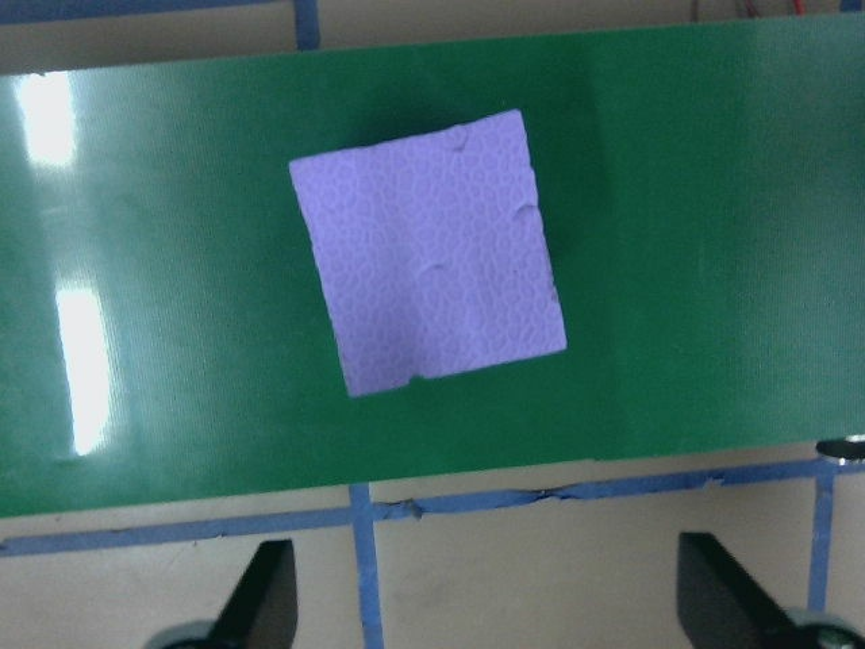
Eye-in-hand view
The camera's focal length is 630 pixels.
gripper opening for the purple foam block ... 6.6 cm
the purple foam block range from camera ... 18.0 cm
